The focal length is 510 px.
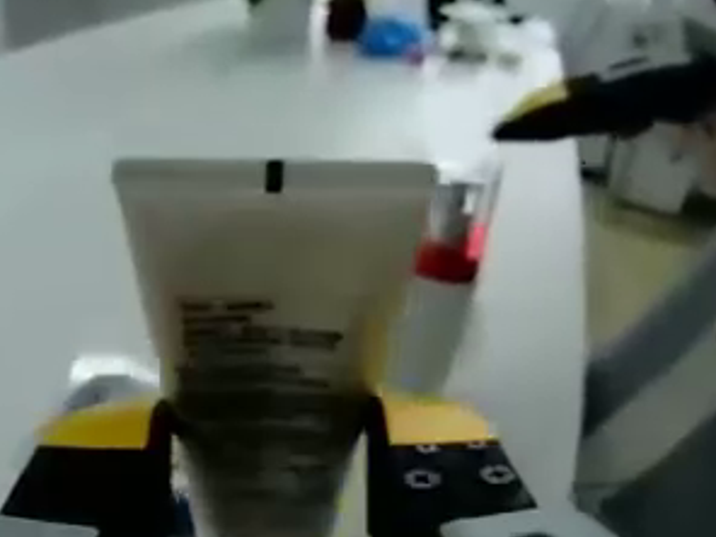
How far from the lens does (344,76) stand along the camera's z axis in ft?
2.69

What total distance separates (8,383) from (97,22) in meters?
2.98

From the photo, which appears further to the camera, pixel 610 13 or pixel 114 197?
pixel 610 13

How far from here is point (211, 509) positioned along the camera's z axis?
0.393 ft

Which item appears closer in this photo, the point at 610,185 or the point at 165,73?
the point at 165,73

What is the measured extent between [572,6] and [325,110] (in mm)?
1703

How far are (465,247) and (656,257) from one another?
1.94 metres

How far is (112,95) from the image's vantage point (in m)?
0.67

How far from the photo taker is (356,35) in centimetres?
101.7

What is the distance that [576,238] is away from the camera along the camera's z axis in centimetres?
46.3

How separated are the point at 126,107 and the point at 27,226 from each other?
31.1 centimetres

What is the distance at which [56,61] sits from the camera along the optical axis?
822 mm

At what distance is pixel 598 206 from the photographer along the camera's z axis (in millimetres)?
2056

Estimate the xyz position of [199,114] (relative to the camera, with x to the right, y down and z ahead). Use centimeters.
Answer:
(-20.5, -20.0, 62.7)

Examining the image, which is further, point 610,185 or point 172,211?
point 610,185

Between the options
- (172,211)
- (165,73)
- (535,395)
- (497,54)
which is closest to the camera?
(172,211)

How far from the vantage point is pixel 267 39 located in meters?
0.94

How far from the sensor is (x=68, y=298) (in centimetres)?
32.8

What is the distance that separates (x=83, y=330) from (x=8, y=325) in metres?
0.06

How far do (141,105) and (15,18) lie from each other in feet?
9.80

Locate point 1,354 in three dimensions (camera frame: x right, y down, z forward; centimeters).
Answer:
(-22.7, 6.7, 27.5)

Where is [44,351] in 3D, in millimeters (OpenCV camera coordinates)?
(-197, 62, 286)

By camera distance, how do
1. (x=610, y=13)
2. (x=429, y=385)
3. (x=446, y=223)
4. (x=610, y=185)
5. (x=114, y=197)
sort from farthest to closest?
(x=610, y=185), (x=610, y=13), (x=114, y=197), (x=429, y=385), (x=446, y=223)
